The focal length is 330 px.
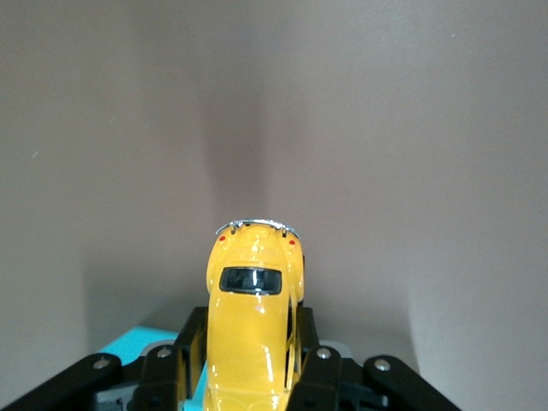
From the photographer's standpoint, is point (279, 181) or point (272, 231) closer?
point (272, 231)

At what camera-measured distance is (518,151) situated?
0.881 feet

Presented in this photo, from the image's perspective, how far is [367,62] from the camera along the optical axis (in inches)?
10.82

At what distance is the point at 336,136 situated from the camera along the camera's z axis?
0.288 m

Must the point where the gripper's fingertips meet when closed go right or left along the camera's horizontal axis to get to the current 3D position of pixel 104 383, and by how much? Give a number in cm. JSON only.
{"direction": "left", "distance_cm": 4.3}

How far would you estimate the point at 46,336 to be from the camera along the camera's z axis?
0.367m

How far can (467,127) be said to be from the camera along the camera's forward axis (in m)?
0.271

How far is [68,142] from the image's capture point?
0.327 meters

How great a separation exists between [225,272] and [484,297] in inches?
10.14

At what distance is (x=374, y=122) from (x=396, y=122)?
18 millimetres

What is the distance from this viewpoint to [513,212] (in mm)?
276

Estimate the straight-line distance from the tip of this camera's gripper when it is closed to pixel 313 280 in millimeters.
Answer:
155

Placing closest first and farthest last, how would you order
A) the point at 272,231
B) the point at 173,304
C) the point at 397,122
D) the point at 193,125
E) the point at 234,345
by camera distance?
the point at 234,345 → the point at 272,231 → the point at 397,122 → the point at 193,125 → the point at 173,304

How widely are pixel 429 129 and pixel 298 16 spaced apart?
0.145 metres

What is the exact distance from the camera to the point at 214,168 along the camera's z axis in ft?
1.012

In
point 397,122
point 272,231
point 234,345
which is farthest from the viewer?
point 397,122

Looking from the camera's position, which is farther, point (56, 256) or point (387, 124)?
point (56, 256)

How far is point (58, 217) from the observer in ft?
1.120

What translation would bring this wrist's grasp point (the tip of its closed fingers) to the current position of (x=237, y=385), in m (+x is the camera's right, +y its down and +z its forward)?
(-0.005, 0.015, -0.026)

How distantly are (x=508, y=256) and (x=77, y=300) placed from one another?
423 mm

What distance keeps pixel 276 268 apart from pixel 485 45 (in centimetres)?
25.4

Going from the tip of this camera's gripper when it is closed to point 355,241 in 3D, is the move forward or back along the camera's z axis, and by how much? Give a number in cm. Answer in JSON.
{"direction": "forward", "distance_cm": 13.6}

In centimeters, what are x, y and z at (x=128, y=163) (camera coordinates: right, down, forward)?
(-14.4, -4.2, 32.1)

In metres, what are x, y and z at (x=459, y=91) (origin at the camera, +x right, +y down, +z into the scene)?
(0.150, -0.094, 0.268)

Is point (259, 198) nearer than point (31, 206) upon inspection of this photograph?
Yes

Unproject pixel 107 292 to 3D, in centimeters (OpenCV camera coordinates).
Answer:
(-17.7, 9.0, 34.6)

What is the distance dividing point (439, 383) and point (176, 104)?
0.357 metres
